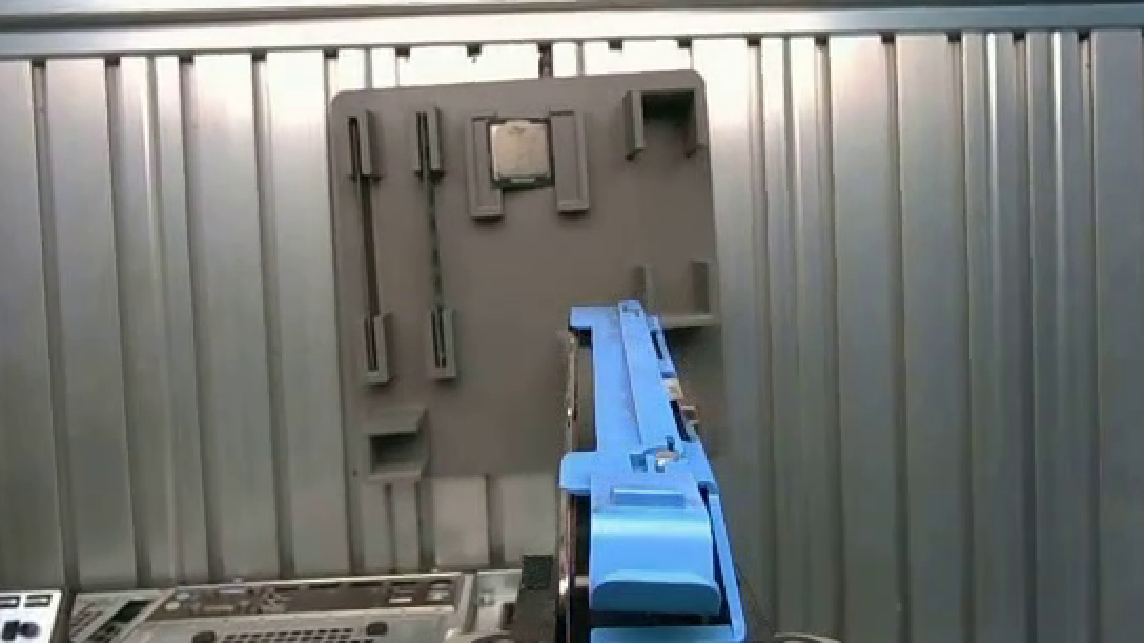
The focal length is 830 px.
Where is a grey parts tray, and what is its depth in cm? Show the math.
Location: (497, 206)
Edges: (516, 83), (538, 471)
Size in pixels = sqrt((538 - 516)^2 + (471 - 83)^2) = 389 px
Physical size ≈ 21.8 cm
Depth = focal length * physical size / size in pixels = 830 * 21.8 / 389 = 46.5 cm
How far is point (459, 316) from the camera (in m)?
0.463
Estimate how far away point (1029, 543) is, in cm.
49.6
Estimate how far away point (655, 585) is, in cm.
10.5
